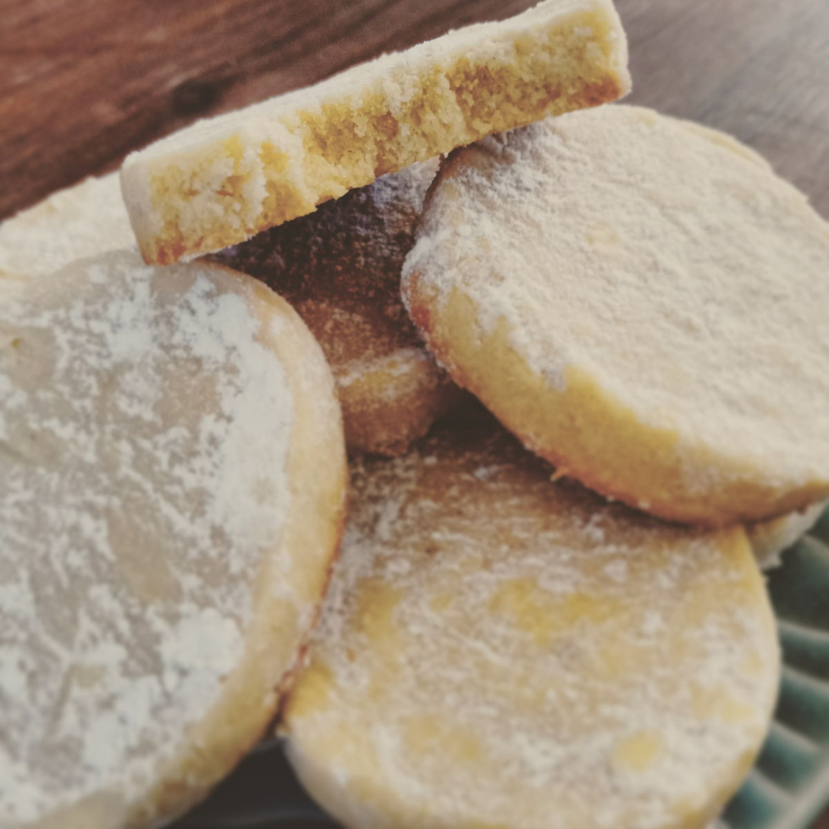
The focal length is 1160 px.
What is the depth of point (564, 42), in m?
0.129
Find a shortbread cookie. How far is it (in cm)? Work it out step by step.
Pixel: (360, 305)
Edge pixels: (328, 203), (401, 452)
Size in pixels = √((401 − 328)² + (452 − 203)²) = 259 px
Real size ≈ 3.1 cm
Distance = focal length × real size / size in pixels = 1160 × 3.1 / 259 = 13.9 cm
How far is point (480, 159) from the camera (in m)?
0.132
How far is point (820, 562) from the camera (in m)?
0.128
